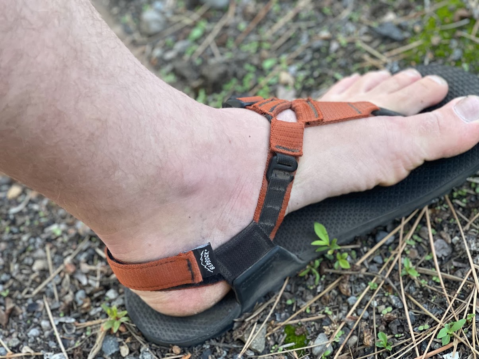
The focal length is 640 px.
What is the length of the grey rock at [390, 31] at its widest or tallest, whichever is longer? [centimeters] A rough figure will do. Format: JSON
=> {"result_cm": 3}
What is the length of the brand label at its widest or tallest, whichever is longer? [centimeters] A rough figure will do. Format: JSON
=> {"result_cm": 2}
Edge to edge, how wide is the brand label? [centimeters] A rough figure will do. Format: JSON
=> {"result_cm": 1}
